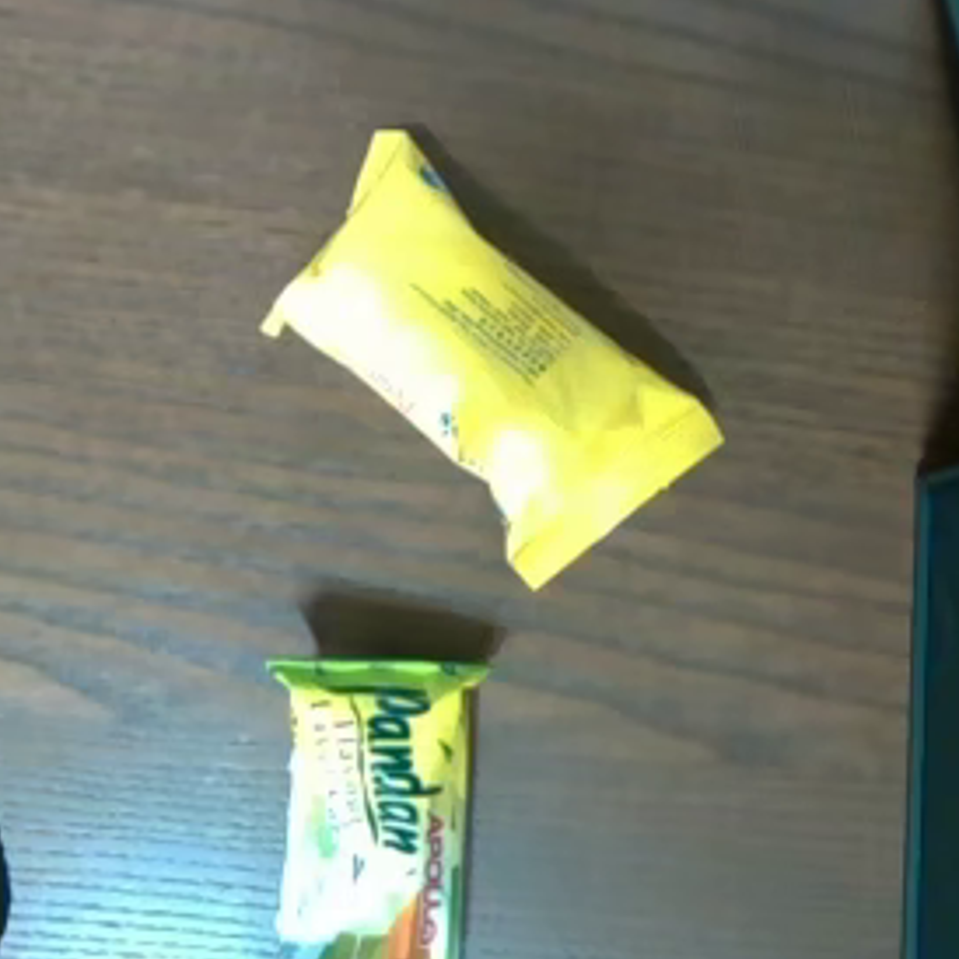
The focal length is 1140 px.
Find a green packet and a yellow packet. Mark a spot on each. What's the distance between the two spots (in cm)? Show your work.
Green packet: at (379, 712), depth ≈ 27.7 cm
Yellow packet: at (544, 407), depth ≈ 28.2 cm
Difference across the image ≈ 8.4 cm
Depth difference = 28.2 - 27.7 = 0.5 cm
Distance = √(difference across the image² + depth difference²) = √(8.4² + 0.5²) = 8.4 cm
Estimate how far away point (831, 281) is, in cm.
32.5
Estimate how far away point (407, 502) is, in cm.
31.0
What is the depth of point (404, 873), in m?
0.274
